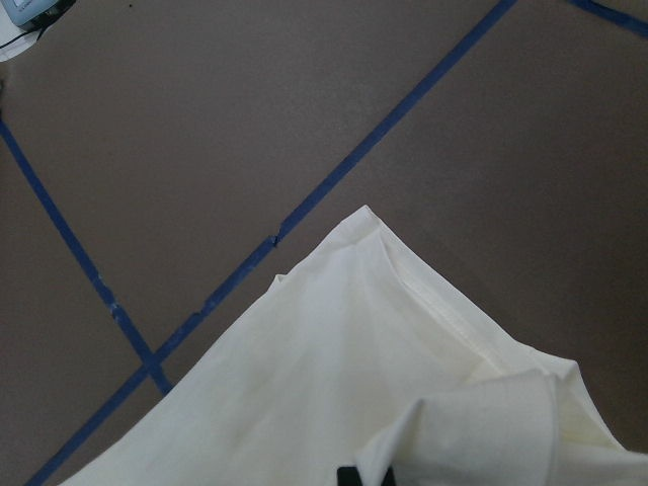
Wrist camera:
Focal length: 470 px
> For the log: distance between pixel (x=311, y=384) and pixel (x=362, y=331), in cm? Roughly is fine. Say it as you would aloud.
Five centimetres
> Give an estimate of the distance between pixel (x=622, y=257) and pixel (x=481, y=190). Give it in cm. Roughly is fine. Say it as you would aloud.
Nine centimetres
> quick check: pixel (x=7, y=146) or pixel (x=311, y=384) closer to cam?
Pixel (x=311, y=384)
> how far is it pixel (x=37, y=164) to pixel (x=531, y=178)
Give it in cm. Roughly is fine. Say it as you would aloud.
Forty-four centimetres
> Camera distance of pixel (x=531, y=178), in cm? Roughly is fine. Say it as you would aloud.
Twenty-nine centimetres
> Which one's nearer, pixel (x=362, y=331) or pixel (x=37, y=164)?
Pixel (x=362, y=331)
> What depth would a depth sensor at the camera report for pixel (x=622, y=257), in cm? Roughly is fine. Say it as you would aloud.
Twenty-six centimetres
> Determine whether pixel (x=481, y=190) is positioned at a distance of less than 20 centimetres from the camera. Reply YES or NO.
NO
